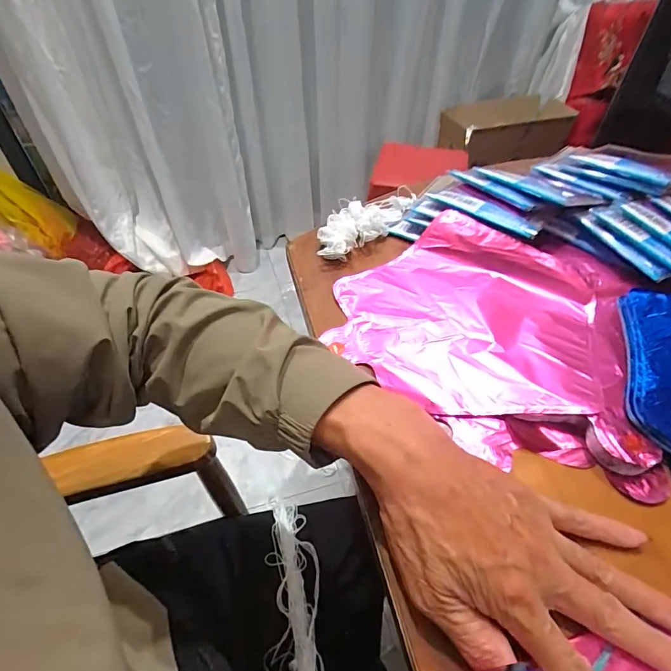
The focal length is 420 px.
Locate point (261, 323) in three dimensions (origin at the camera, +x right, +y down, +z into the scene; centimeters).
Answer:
(-5.1, -0.8, 29.0)

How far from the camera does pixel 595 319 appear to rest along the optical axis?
381 millimetres

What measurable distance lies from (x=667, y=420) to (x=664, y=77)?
193.0 cm

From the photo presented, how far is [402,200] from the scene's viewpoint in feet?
1.639

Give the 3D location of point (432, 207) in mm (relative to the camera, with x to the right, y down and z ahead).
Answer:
(108, -143, 466)

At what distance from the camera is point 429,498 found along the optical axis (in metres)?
0.225

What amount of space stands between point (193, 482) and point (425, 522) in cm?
99.8

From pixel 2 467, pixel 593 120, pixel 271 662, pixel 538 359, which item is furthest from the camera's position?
pixel 593 120

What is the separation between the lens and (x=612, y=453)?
0.946 feet

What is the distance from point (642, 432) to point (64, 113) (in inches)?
53.44

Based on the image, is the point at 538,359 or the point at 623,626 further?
the point at 538,359

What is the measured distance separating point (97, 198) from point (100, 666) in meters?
1.362

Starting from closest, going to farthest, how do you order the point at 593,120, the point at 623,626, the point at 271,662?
the point at 623,626
the point at 271,662
the point at 593,120

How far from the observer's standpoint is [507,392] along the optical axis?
0.329m

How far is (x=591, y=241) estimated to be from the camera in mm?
466

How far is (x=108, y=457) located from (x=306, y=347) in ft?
1.018

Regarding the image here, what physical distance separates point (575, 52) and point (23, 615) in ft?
7.371

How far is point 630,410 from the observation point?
12.34 inches

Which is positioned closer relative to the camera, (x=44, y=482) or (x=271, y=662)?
(x=44, y=482)

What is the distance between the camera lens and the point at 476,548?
217 mm

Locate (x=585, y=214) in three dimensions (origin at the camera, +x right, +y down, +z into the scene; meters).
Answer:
(0.274, -0.132, 0.457)

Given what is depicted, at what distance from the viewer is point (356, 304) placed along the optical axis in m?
0.400

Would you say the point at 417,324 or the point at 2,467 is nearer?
the point at 2,467
